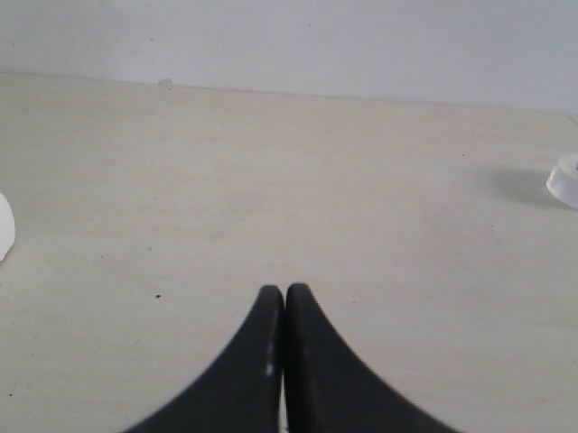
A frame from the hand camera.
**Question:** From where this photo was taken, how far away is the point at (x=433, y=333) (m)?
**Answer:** Depth: 0.325 m.

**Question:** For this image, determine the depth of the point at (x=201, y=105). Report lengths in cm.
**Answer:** Looks like 63.4 cm.

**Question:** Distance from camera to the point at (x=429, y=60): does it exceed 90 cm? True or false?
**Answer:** False

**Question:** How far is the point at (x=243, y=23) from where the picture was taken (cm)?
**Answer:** That's 61.6 cm.

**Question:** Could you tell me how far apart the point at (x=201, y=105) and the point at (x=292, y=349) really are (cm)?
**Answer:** Somewhere around 57.7 cm.

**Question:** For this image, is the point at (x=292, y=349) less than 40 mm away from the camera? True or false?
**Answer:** False

